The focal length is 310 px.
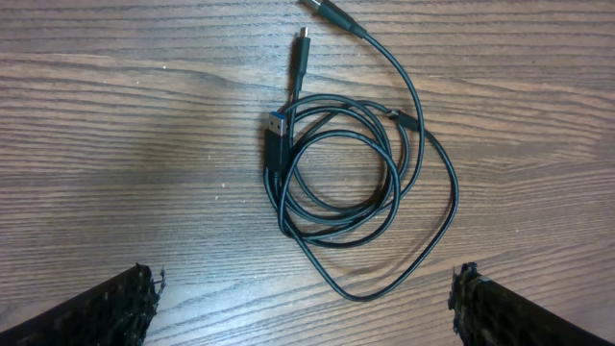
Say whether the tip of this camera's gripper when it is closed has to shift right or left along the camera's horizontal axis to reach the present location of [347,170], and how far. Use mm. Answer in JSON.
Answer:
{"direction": "right", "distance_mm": 31}

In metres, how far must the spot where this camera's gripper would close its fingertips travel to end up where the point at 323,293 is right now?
0.19

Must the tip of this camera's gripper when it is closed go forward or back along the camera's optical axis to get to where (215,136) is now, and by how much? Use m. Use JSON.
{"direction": "forward", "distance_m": 0.124}

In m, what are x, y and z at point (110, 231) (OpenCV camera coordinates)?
(-0.138, 0.040, 0.216)

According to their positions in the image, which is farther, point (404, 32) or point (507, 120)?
point (507, 120)

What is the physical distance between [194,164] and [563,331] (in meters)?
0.21

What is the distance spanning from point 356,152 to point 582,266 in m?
0.31

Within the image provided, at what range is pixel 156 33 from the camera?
0.20 meters

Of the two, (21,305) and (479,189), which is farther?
(479,189)

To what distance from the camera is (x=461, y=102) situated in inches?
10.30

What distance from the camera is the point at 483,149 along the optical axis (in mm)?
278

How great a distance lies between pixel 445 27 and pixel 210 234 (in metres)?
0.24

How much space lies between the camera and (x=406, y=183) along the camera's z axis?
0.869 feet

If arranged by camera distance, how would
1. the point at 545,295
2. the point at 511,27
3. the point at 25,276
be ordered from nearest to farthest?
the point at 25,276
the point at 511,27
the point at 545,295

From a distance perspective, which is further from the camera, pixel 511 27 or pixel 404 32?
pixel 511 27

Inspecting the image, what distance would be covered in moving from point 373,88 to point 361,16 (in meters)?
0.05

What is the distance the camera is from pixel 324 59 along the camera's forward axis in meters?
0.23

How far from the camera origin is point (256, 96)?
220 mm

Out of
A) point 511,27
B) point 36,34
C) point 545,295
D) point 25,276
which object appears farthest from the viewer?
point 545,295

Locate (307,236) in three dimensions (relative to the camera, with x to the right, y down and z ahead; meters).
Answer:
(-0.001, 0.050, 0.248)

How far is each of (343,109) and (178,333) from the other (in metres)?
0.22

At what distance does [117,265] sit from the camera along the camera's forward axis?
0.730ft

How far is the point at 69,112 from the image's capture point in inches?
7.64

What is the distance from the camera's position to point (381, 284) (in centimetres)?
28.4

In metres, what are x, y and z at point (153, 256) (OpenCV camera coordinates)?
(-0.114, 0.060, 0.227)

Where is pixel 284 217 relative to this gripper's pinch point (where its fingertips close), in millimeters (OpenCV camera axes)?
(-17, -1, 137)

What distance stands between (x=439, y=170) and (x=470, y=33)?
0.374 feet
